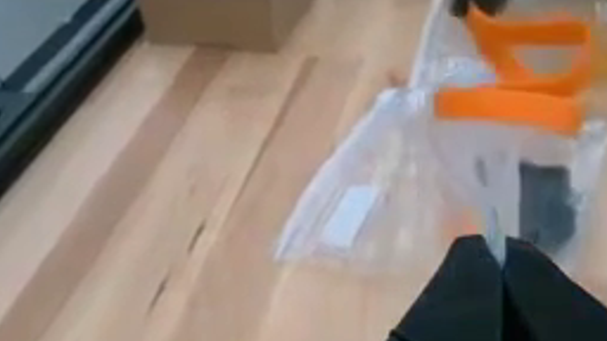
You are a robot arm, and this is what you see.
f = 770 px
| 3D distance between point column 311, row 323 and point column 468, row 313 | 0.30 meters. |
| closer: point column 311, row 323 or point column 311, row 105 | Point column 311, row 323. |
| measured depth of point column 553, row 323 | 0.08 meters. |
